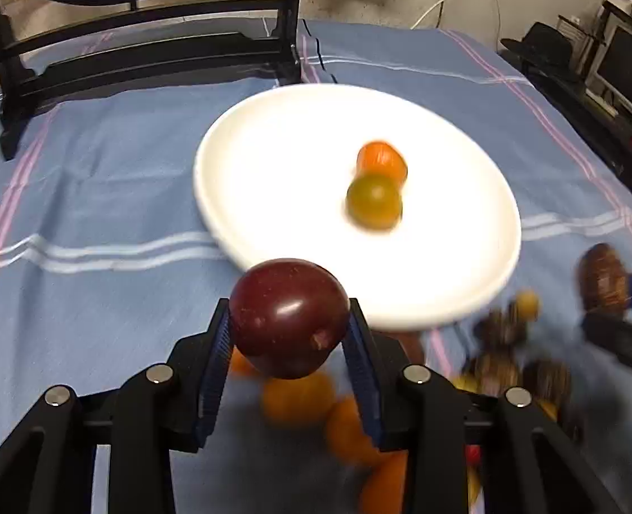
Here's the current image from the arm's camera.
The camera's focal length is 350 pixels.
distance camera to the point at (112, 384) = 0.164m
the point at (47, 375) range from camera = 0.153m
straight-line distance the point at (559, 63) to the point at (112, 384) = 1.381m
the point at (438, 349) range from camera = 0.207m
